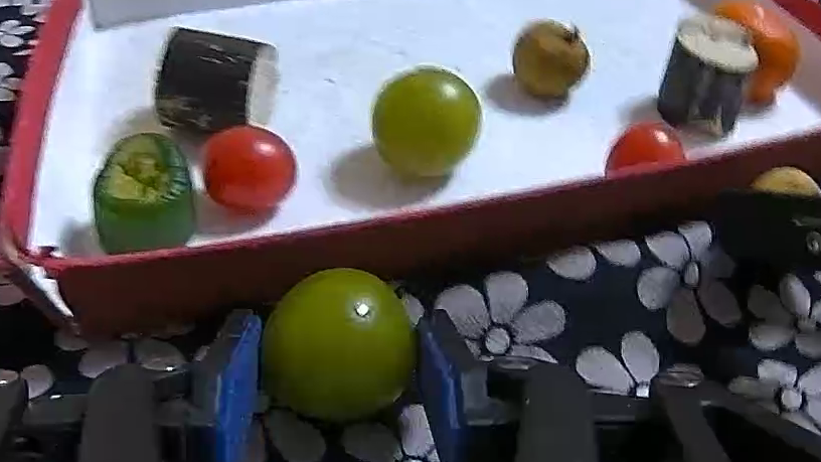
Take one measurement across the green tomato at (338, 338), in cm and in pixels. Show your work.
Physical size: about 3.1 cm
Endpoints: (338, 269), (338, 421)
Apparent size = 421 - 269 = 152 px
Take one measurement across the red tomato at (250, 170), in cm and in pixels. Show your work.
Physical size: about 2.5 cm
Endpoints: (250, 126), (250, 211)
Apparent size = 211 - 126 = 85 px
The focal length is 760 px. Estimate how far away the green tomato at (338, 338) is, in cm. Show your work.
Distance from the camera = focal length * physical size / apparent size = 760 * 3.1 / 152 = 15.5 cm
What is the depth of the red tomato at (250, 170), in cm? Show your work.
Distance from the camera = focal length * physical size / apparent size = 760 * 2.5 / 85 = 22.4 cm
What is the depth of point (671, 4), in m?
0.351
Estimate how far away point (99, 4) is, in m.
0.320
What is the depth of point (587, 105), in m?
0.274
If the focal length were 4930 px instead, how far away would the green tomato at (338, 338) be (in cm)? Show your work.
Distance from the camera = focal length * physical size / apparent size = 4930 * 3.1 / 152 = 100.5 cm
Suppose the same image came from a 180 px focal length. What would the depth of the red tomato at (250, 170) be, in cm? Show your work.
Distance from the camera = focal length * physical size / apparent size = 180 * 2.5 / 85 = 5.3 cm
